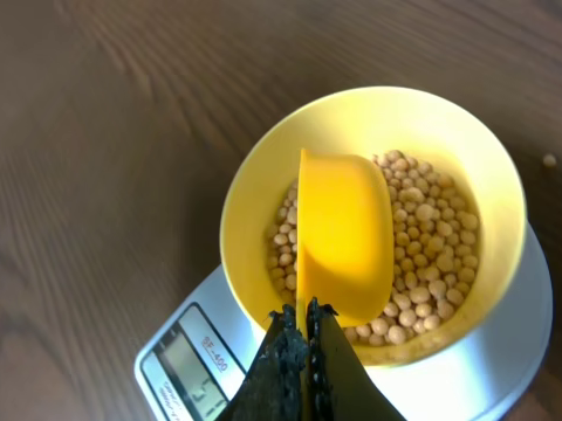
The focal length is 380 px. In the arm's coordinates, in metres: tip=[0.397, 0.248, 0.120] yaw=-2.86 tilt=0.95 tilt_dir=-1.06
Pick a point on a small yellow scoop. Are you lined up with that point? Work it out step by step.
Small yellow scoop: pixel (344, 234)
Going straight down, the gripper lands at: (365, 380)
Offset right in the picture ≈ 0.014 m, ignoring height (the point only appears left of the landing spot because of the viewpoint)
Offset up in the picture ≈ 0.033 m
Picture right, in the arm's axes = (cos(yaw), sin(yaw)) = (cos(-2.86), sin(-2.86)) = (-0.961, -0.278)
Picture up, in the arm's axes = (-sin(yaw), cos(yaw)) = (0.278, -0.961)
Move = offset right × picture right + offset up × picture up = 0.014 × (-0.961, -0.278) + 0.033 × (0.278, -0.961) = (-0.004, -0.036) m
New position = tip + move = (0.397, 0.248) + (-0.004, -0.036) = (0.393, 0.212) m
Length of the move = √((-0.004)² + (-0.036)²) = 0.036 m
Lined up (within 0.02 m)? 0.036 ≥ 0.02, so no
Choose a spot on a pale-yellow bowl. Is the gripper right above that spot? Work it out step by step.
Pale-yellow bowl: pixel (484, 176)
Going straight down, the gripper lands at: (365, 380)
Offset right in the picture ≈ 0.063 m
Offset up in the picture ≈ 0.068 m
Picture right, in the arm's axes = (cos(yaw), sin(yaw)) = (cos(-2.86), sin(-2.86)) = (-0.961, -0.278)
Picture up, in the arm's axes = (-sin(yaw), cos(yaw)) = (0.278, -0.961)
Move = offset right × picture right + offset up × picture up = 0.063 × (-0.961, -0.278) + 0.068 × (0.278, -0.961) = (-0.042, -0.083) m
New position = tip + move = (0.397, 0.248) + (-0.042, -0.083) = (0.355, 0.165) m
Length of the move = √((-0.042)² + (-0.083)²) = 0.093 m
Lined up (within 0.02 m)? 0.093 ≥ 0.02, so no
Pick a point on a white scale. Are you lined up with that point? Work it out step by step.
White scale: pixel (507, 350)
Going straight down, the gripper lands at: (365, 380)
Offset right in the picture ≈ 0.064 m
Offset up in the picture ≈ 0.008 m
Picture right, in the arm's axes = (cos(yaw), sin(yaw)) = (cos(-2.86), sin(-2.86)) = (-0.961, -0.278)
Picture up, in the arm's axes = (-sin(yaw), cos(yaw)) = (0.278, -0.961)
Move = offset right × picture right + offset up × picture up = 0.064 × (-0.961, -0.278) + 0.008 × (0.278, -0.961) = (-0.059, -0.025) m
New position = tip + move = (0.397, 0.248) + (-0.059, -0.025) = (0.338, 0.223) m
Length of the move = √((-0.059)² + (-0.025)²) = 0.064 m
Lined up (within 0.02 m)? 0.064 ≥ 0.02, so no
